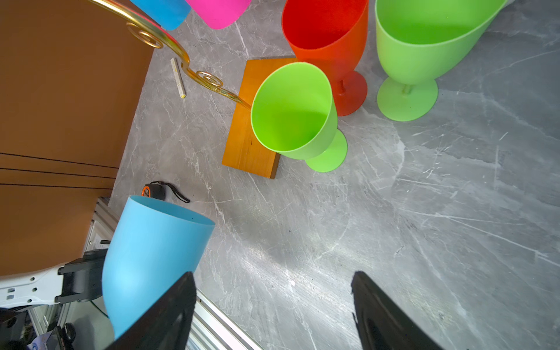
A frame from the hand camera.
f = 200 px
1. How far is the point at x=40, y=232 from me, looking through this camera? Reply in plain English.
Approximately 576 millimeters.
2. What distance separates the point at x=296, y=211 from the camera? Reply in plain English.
Roughly 343 millimeters from the viewpoint.
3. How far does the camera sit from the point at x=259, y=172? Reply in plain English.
It's 363 millimeters away.
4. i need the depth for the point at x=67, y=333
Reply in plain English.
Looks like 612 millimeters.
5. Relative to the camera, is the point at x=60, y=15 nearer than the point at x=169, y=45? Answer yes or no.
No.
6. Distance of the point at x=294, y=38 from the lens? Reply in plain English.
Estimated at 215 millimeters.
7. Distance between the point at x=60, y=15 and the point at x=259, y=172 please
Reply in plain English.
It comes to 638 millimeters.
